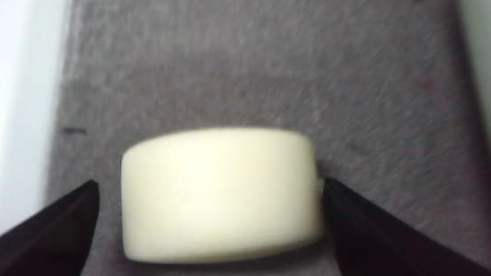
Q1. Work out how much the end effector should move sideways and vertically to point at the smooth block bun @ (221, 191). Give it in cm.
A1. right by 0.2 centimeters, then up by 0.9 centimeters

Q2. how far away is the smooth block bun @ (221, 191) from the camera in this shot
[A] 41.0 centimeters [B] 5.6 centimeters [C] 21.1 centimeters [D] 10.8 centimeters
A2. [D] 10.8 centimeters

